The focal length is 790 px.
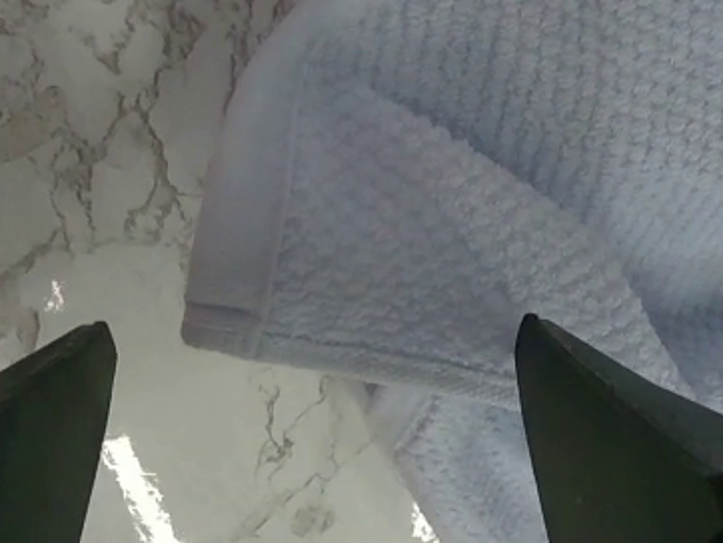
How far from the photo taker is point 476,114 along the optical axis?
162 millimetres

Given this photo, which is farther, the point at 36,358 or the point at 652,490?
the point at 36,358

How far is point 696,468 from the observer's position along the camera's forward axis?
0.275 ft

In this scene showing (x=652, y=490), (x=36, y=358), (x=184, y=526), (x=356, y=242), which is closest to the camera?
(x=652, y=490)

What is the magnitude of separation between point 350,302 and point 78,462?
2.14 inches

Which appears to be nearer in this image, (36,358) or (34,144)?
(36,358)

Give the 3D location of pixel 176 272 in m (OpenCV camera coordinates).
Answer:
(-0.041, 0.000, 0.170)

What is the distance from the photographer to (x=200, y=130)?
0.509 ft

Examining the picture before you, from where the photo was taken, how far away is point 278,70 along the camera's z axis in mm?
139

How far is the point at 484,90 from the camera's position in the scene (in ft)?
0.525

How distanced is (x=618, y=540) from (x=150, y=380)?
0.375 feet

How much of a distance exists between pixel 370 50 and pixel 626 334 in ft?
0.259

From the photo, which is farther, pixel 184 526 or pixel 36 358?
pixel 184 526

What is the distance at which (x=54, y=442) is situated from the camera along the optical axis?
0.379 ft

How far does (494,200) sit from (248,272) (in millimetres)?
50

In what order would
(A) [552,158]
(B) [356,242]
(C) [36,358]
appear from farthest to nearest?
(A) [552,158] > (B) [356,242] > (C) [36,358]

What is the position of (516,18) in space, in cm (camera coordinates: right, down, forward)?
(3.0, -5.0, 15.5)

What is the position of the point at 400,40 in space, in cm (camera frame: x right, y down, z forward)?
(0.7, -4.5, 15.1)

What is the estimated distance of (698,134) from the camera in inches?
6.87

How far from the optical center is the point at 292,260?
0.139 m

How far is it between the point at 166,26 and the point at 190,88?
1.3cm

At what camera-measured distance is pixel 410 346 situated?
5.95 inches
